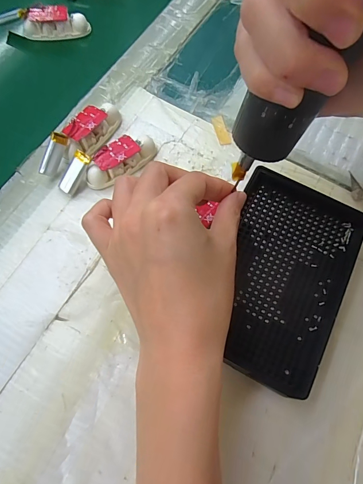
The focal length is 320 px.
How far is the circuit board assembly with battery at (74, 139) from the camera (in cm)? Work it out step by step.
Opposite edges: (38, 171), (117, 109)
Real span ~ 8.2 cm
Span in the image = sqrt((117 - 38)**2 + (171 - 109)**2) = 100 px
Depth = focal length * real span / span in the image = 320 * 8.2 / 100 = 26.2 cm
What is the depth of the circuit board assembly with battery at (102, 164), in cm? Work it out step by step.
Opposite edges: (59, 182), (158, 150)
Real span ~ 8.4 cm
Span in the image = sqrt((158 - 59)**2 + (182 - 150)**2) = 104 px
Depth = focal length * real span / span in the image = 320 * 8.4 / 104 = 25.8 cm
